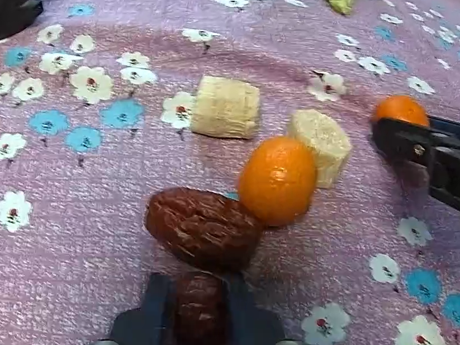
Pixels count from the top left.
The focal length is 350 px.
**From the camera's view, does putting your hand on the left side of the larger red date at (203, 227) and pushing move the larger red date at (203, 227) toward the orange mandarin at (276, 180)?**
yes

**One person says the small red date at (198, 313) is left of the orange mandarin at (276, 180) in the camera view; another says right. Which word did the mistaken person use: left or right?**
right

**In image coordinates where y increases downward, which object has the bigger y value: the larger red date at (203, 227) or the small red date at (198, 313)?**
the small red date

